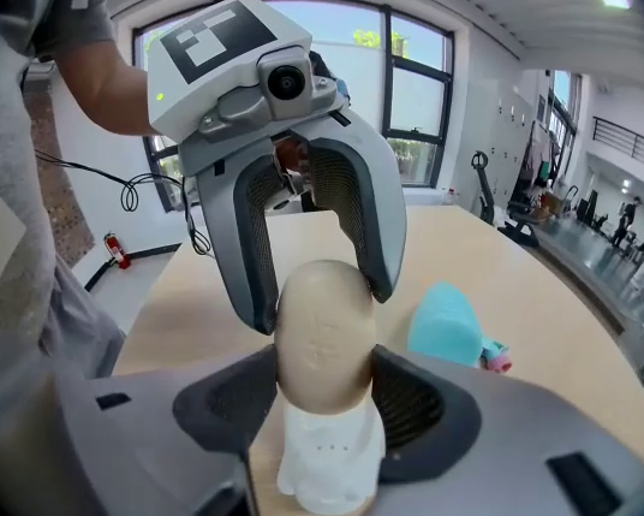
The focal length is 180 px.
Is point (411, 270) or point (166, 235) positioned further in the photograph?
point (166, 235)

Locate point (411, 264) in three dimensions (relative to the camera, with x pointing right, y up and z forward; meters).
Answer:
(0.188, -0.013, 0.360)

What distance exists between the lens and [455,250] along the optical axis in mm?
394

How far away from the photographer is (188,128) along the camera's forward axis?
99 millimetres

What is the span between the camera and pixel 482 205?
1397 mm

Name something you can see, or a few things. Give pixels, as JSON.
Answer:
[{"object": "white soap holder", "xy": [331, 458]}]

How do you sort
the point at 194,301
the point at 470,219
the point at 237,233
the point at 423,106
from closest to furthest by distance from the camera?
the point at 237,233 < the point at 194,301 < the point at 470,219 < the point at 423,106

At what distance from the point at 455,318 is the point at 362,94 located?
90.86 inches

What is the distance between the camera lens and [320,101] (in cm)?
10.4

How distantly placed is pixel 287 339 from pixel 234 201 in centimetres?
8.9

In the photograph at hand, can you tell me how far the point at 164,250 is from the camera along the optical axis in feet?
5.887

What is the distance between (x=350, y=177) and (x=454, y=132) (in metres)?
2.738

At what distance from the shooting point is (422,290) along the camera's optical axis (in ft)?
0.984

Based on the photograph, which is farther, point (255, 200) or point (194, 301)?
point (194, 301)

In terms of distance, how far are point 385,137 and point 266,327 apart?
7.869ft

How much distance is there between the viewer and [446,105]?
5.285 ft

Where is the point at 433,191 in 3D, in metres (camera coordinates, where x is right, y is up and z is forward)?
(1.515, 0.907, 2.180)

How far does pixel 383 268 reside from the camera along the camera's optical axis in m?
0.106
